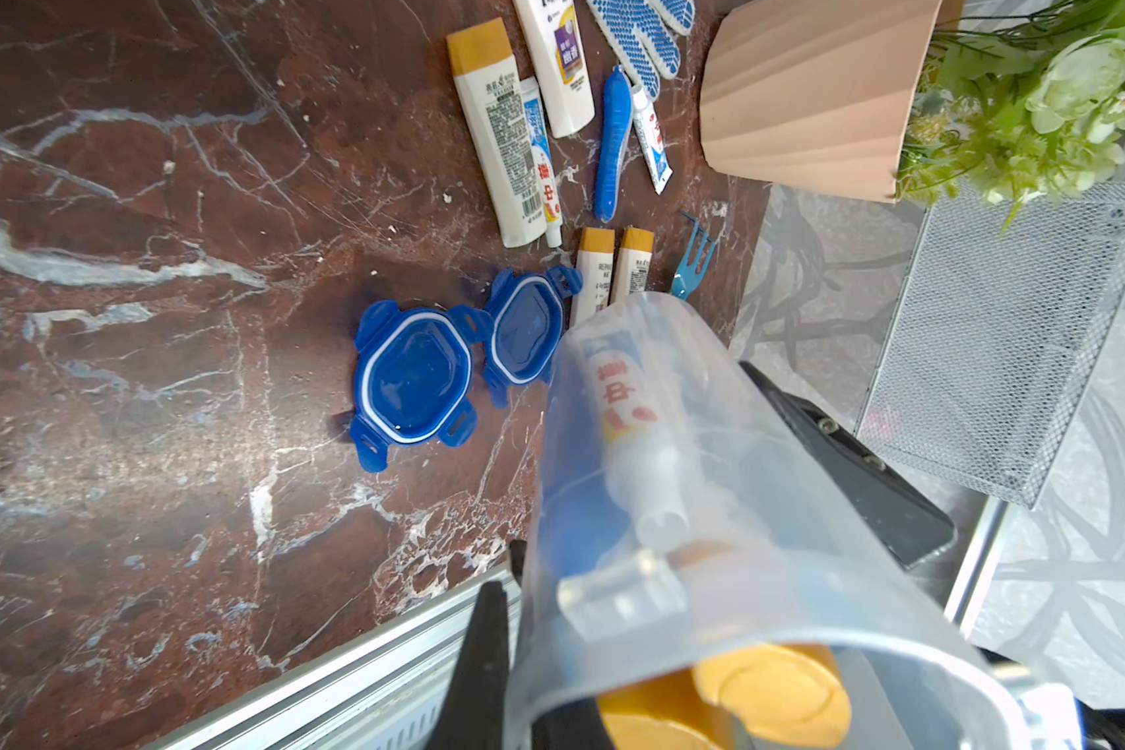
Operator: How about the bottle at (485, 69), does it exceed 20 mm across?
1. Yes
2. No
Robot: 1.
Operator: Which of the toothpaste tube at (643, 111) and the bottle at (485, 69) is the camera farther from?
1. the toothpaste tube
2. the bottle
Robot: 1.
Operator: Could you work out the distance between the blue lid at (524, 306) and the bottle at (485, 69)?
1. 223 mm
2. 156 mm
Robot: 2.
